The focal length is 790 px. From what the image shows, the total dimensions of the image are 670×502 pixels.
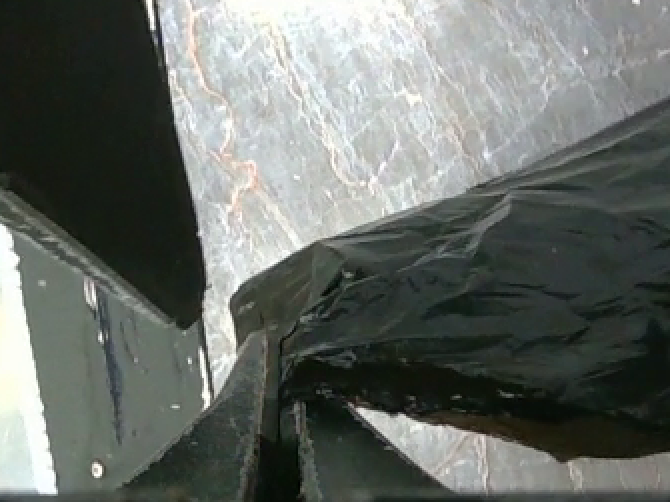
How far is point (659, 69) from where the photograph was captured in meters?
0.32

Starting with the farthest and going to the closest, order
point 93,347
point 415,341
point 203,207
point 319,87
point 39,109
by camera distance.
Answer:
point 93,347 > point 203,207 > point 319,87 > point 415,341 > point 39,109

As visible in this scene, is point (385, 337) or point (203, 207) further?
point (203, 207)

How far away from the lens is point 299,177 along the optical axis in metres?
0.38

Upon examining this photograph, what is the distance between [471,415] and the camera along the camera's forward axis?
11.9 cm

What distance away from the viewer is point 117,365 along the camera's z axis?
0.43 metres

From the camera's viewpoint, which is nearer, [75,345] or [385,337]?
[385,337]

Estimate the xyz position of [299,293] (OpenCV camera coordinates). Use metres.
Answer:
(-0.007, 0.008, 0.150)

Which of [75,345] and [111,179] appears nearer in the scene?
[111,179]

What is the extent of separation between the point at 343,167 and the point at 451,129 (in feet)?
0.17

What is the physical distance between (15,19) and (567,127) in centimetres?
27.3

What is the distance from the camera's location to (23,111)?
9.7 cm

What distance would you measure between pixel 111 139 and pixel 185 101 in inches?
11.37

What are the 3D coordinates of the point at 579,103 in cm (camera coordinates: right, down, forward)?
(10.0, -6.1, 32.9)

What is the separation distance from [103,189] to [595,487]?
0.30 m

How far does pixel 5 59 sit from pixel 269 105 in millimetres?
287

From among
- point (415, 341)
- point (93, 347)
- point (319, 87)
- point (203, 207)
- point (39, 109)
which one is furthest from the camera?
point (93, 347)

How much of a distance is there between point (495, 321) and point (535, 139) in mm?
231

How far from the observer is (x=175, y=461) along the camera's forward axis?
8.7 centimetres

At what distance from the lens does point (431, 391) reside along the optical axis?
119 millimetres

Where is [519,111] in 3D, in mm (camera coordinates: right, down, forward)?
(78, -59, 338)

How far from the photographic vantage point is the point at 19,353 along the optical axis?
0.45 m

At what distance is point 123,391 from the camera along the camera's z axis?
0.43 meters
